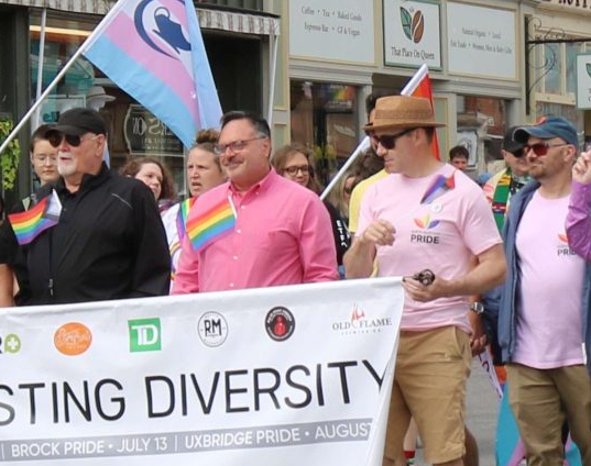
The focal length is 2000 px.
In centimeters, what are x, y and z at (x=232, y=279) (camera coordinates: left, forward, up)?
(25, 789, -18)

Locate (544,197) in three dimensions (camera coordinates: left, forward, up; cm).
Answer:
(-107, 866, 15)

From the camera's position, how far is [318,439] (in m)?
7.55

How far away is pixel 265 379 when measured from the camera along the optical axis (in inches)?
300

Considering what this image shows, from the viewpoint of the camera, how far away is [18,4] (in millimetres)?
19425

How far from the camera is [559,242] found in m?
8.54

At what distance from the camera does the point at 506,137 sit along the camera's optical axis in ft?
28.7

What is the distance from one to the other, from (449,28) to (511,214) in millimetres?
18202

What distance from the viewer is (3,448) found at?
791cm

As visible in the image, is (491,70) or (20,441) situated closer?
(20,441)

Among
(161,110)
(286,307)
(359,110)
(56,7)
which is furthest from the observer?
(359,110)

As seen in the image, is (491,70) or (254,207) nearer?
(254,207)

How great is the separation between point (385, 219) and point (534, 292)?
1.07 metres

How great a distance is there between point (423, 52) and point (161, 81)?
14.9m

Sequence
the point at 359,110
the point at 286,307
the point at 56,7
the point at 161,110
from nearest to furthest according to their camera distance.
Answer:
the point at 286,307 < the point at 161,110 < the point at 56,7 < the point at 359,110

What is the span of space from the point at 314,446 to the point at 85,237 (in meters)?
1.32

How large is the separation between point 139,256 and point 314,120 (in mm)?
16350

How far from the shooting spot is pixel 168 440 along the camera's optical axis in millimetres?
7724

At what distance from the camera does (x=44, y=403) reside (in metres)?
7.87

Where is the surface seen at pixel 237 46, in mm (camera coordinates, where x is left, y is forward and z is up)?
(685, 23426, 2192)

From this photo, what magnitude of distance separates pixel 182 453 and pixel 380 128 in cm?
148

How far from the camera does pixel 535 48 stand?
28719mm
